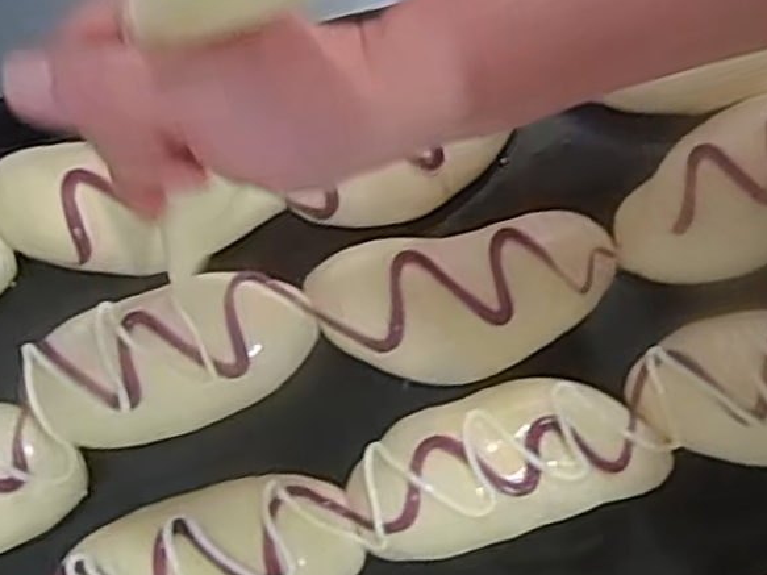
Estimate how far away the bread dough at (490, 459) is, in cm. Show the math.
Edge pixels: (353, 518), (640, 421)
Physical size: about 14.2 cm
Apparent size = sqrt((640 - 353)^2 + (518 - 421)^2) = 303 px
Focal length: about 960 px
Distance = focal length * physical size / apparent size = 960 * 14.2 / 303 = 45.0 cm
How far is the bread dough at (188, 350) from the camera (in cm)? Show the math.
Edge pixels: (26, 402), (314, 320)
Physical size: about 14.3 cm
Apparent size = sqrt((314 - 26)^2 + (402 - 320)^2) = 299 px
Distance = focal length * physical size / apparent size = 960 * 14.3 / 299 = 45.9 cm
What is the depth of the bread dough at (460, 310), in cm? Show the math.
Edge pixels: (309, 306), (615, 254)
Physical size: about 15.2 cm
Apparent size = sqrt((615 - 309)^2 + (306 - 254)^2) = 310 px
Distance = focal length * physical size / apparent size = 960 * 15.2 / 310 = 47.1 cm
